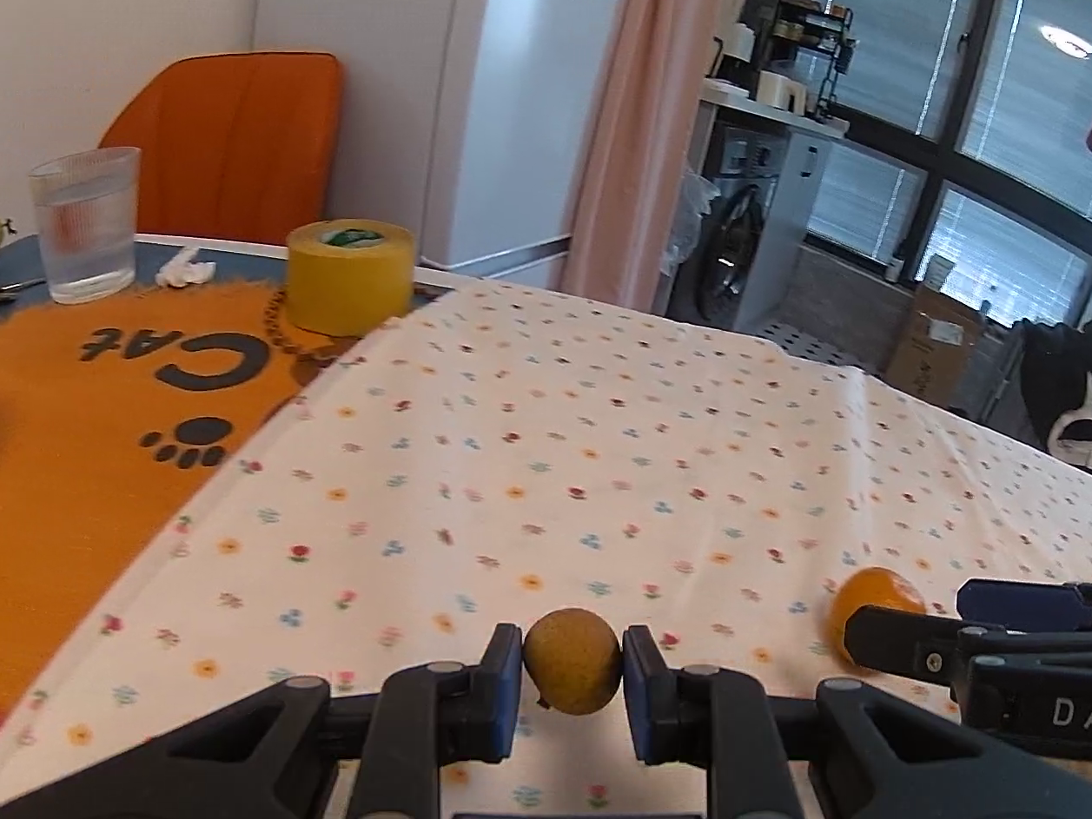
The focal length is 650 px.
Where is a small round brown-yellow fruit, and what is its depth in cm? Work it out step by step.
Pixel: (570, 645)
Opposite edges: (554, 612), (595, 711)
Apparent size = sqrt((595 - 554)^2 + (711 - 612)^2) = 107 px
Real size ≈ 2.4 cm
Depth = focal length * real size / apparent size = 650 * 2.4 / 107 = 14.6 cm
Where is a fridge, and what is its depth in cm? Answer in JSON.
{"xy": [468, 26], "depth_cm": 65.7}
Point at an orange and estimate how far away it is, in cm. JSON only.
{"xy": [883, 587], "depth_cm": 21.4}
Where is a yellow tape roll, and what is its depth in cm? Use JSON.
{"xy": [347, 269], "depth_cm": 33.0}
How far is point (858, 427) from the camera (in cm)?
37.3
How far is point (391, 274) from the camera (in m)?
0.348
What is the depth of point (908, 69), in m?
1.980
